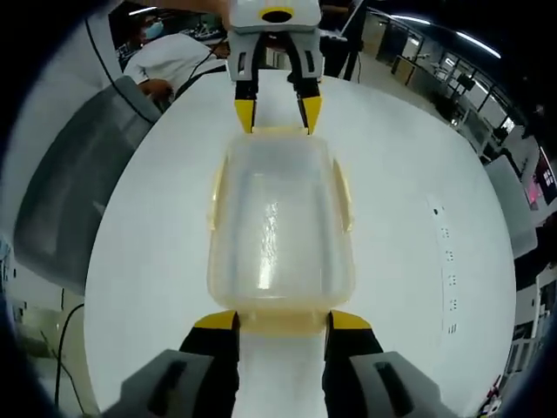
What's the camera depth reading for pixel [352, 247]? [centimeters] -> About 21.0 centimetres.
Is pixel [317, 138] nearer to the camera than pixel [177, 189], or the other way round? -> Pixel [177, 189].
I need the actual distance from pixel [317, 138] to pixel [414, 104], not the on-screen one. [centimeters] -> About 348.0 centimetres.
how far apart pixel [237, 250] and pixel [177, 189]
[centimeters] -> About 13.4 centimetres.
